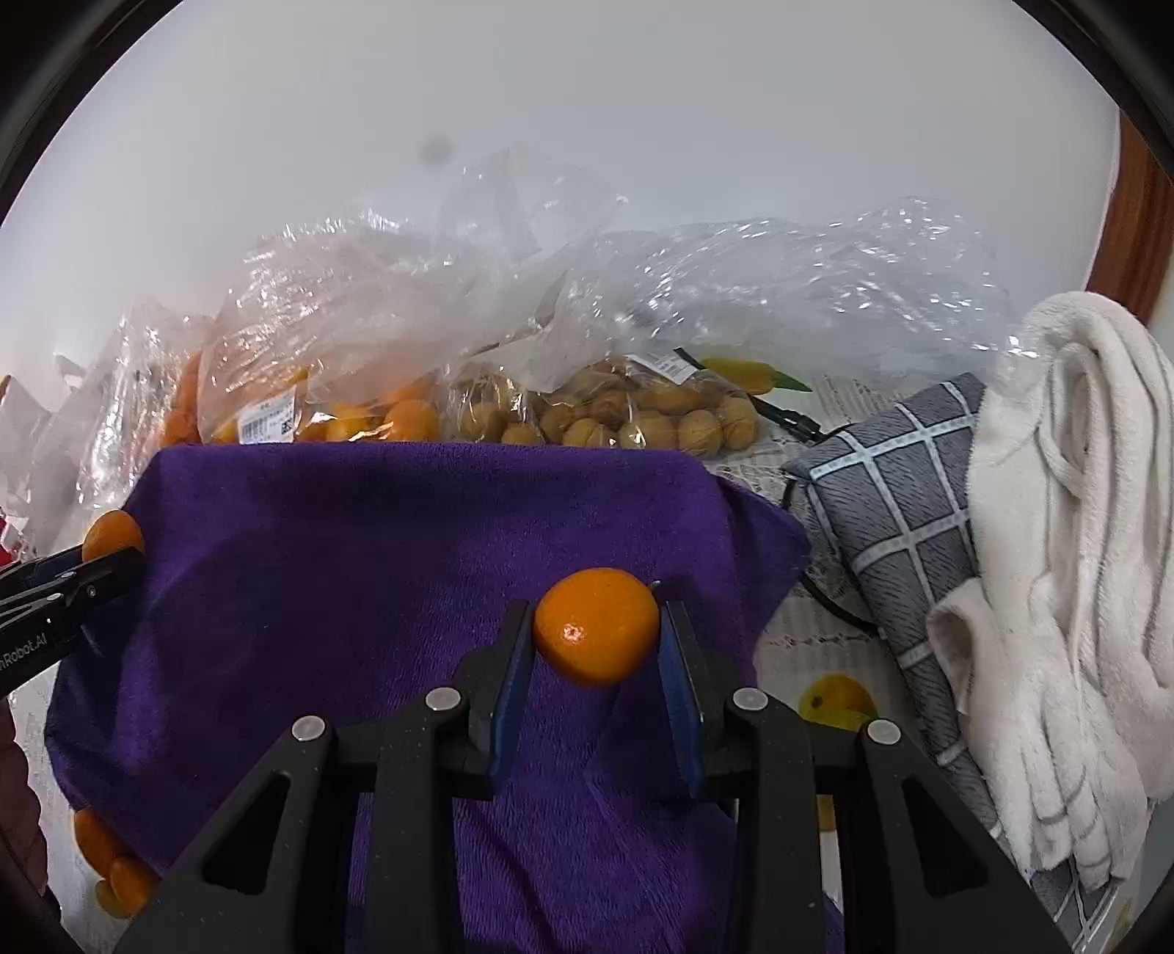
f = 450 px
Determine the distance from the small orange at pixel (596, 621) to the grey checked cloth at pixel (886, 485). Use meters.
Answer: 0.140 meters.
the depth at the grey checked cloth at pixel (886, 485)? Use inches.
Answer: 6.4 inches.
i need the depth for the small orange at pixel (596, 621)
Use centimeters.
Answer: 10.6 centimeters.
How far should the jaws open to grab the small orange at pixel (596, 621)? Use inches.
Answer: 1.1 inches.
